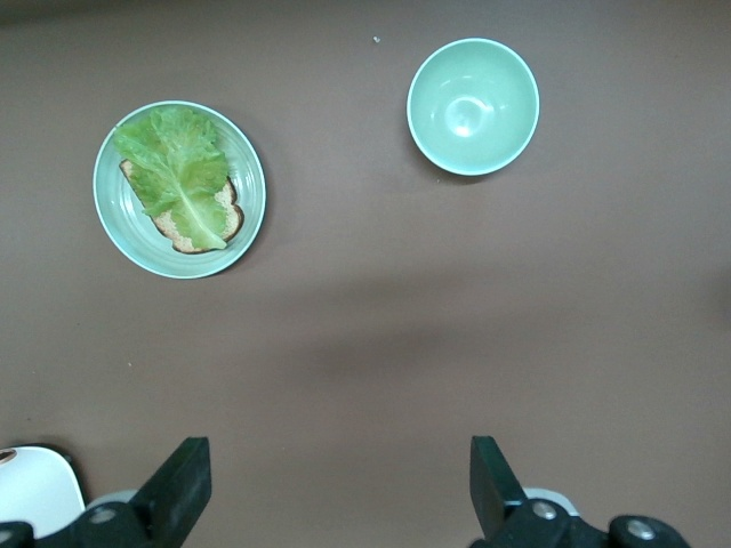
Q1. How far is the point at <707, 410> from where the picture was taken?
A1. The camera depth at the point at <707, 410> is 54 centimetres.

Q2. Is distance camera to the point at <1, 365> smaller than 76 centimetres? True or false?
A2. True

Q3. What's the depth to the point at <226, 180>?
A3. From where the picture was taken, the point at <226, 180> is about 50 centimetres away.

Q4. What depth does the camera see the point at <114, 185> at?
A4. Along the camera's viewing axis, the point at <114, 185> is 51 centimetres out.

